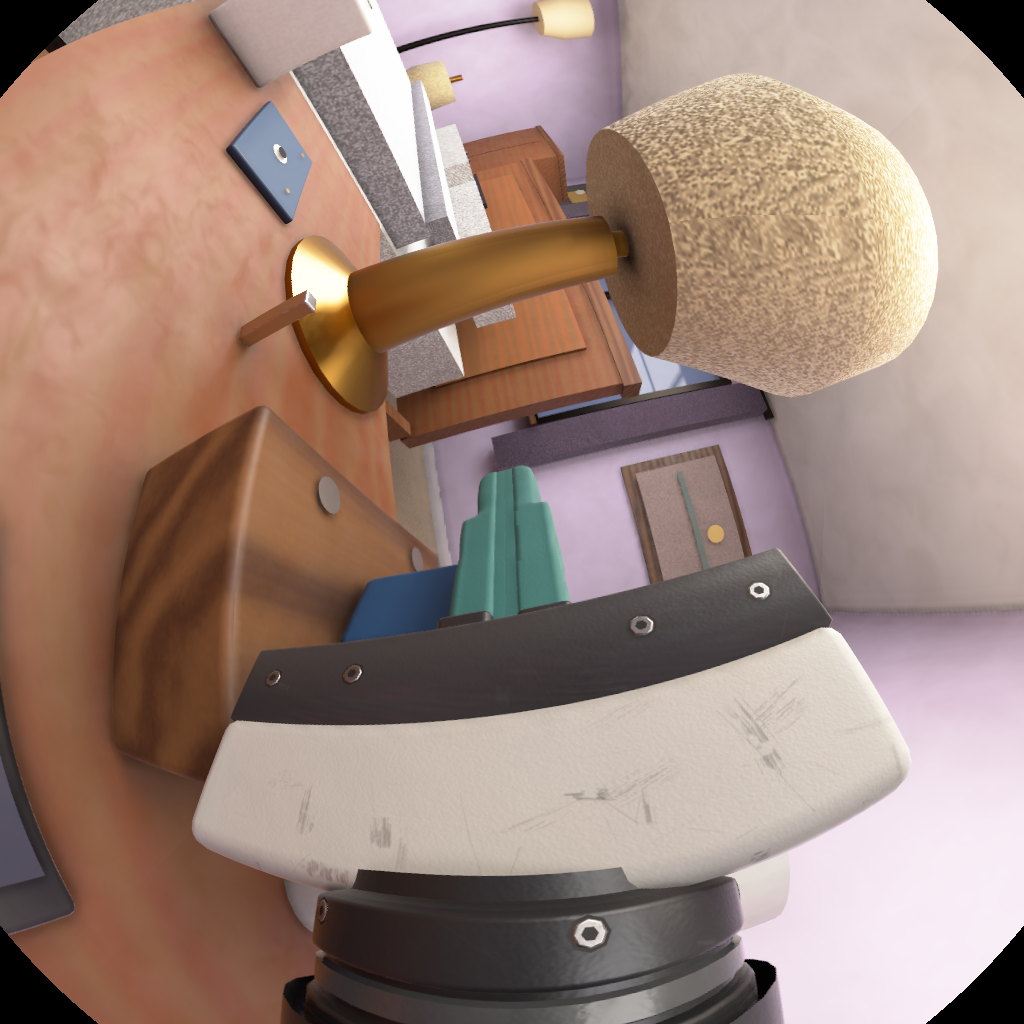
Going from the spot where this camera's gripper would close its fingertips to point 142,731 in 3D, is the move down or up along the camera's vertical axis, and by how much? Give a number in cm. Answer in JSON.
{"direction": "down", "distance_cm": 8.2}

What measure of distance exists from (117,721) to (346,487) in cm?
14.8

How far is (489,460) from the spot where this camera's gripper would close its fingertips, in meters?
2.721

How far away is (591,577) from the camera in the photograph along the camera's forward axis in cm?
255.8

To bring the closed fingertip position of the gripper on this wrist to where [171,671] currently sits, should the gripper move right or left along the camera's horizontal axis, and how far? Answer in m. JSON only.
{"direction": "left", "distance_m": 0.105}

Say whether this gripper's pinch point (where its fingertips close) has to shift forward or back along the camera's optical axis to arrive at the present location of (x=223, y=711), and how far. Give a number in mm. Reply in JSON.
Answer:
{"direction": "back", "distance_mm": 76}

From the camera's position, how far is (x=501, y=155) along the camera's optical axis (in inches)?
89.03

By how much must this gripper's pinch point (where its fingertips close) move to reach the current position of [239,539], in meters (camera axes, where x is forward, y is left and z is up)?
(-0.053, 0.081, -0.016)

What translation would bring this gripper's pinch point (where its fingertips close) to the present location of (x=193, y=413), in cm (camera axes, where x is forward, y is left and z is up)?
(1.7, 18.0, 4.8)

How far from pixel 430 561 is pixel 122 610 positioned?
0.620 ft

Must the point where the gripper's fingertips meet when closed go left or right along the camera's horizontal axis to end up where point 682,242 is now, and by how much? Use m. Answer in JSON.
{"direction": "right", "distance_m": 0.131}

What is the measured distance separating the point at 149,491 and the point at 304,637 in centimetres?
10.3

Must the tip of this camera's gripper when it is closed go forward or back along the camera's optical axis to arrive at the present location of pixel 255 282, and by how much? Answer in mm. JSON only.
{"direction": "forward", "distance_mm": 78}

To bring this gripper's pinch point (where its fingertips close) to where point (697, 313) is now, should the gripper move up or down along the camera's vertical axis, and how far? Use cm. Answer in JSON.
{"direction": "up", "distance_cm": 15.9}

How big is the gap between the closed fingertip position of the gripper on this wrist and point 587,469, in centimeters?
262.4

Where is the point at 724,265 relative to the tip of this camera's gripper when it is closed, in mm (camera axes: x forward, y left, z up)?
(82, -165, 183)

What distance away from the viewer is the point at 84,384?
0.095m

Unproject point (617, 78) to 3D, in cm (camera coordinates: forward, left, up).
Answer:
(207.0, -102.2, 420.0)

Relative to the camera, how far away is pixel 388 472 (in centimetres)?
44.4

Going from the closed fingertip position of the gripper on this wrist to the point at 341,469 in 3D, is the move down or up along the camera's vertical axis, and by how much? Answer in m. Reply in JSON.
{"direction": "up", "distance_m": 0.031}
